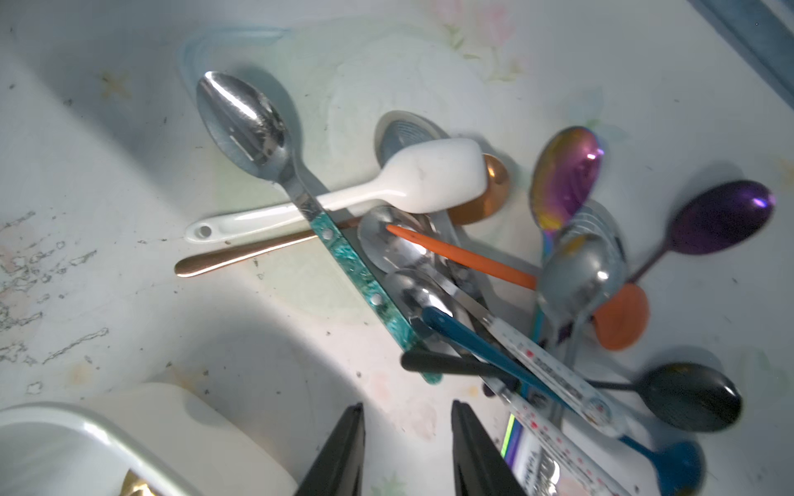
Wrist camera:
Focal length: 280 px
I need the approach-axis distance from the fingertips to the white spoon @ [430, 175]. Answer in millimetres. 104 mm in the pointing direction.
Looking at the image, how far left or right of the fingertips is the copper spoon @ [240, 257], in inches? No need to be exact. About 4 in left.
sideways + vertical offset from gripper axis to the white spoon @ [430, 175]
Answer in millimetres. The gripper should go 18 mm right and 52 mm up.
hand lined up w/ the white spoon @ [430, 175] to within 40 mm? Nope
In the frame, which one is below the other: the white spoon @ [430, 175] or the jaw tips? The jaw tips appear below the white spoon @ [430, 175] in the frame.
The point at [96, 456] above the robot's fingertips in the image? Nope.
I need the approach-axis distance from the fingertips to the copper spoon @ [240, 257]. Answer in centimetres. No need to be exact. Still 10 cm.
